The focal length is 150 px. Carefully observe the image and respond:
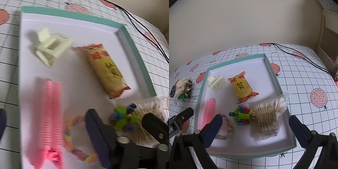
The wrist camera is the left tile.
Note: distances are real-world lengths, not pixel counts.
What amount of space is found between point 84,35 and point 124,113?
0.171m

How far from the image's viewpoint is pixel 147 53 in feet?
1.205

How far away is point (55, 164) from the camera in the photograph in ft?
0.480

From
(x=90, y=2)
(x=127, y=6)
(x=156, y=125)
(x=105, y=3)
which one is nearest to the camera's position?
(x=156, y=125)

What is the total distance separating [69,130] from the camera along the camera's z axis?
6.74 inches

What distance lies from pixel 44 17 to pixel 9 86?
15.2 cm

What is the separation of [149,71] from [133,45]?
3.23 inches

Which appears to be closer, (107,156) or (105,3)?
(107,156)

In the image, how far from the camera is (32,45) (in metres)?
0.216

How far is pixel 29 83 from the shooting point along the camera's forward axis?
7.33 inches

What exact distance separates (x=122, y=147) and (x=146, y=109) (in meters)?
0.156

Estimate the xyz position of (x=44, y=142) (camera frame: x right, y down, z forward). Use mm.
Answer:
(-39, 62, 141)

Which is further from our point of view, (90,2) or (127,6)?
(127,6)

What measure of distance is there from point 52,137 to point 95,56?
5.42 inches

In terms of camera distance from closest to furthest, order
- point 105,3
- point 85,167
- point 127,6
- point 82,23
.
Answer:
point 85,167
point 82,23
point 105,3
point 127,6

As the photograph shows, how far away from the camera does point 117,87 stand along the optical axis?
21.8cm

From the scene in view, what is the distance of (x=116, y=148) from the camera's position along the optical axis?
3.17 inches

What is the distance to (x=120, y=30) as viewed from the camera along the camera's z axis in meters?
0.325

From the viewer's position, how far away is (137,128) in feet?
0.651

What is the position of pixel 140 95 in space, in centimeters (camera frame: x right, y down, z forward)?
(11.2, 2.3, 27.3)

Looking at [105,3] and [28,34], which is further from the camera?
[105,3]

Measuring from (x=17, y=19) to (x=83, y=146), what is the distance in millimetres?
243

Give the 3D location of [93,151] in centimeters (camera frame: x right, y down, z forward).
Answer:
(1.6, 8.9, 18.4)
